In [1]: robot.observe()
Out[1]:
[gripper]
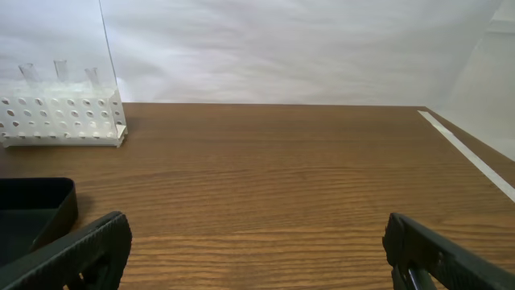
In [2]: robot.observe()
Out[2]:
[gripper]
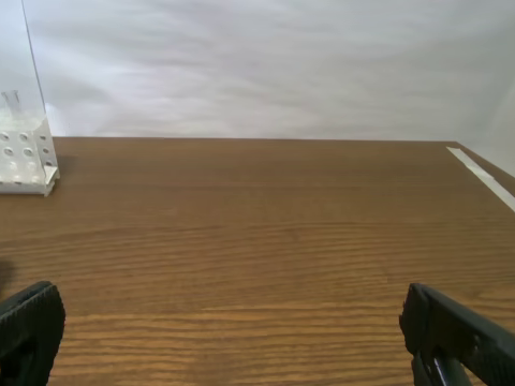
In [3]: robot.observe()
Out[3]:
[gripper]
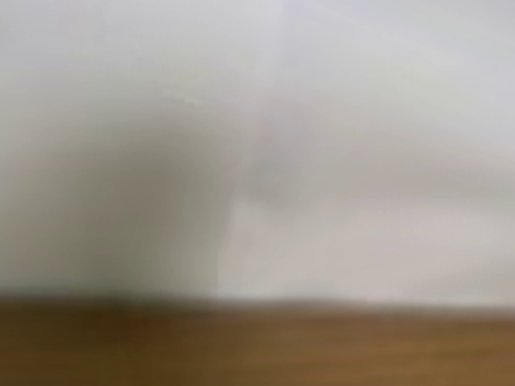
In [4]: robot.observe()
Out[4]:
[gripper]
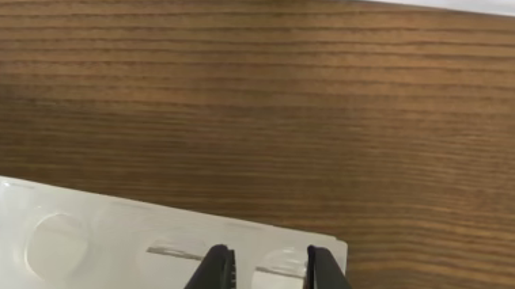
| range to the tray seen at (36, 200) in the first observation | 30.6cm. |
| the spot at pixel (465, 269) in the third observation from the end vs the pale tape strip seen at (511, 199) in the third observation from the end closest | The spot at pixel (465, 269) in the third observation from the end. |
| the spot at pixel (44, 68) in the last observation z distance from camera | 23.9cm. |
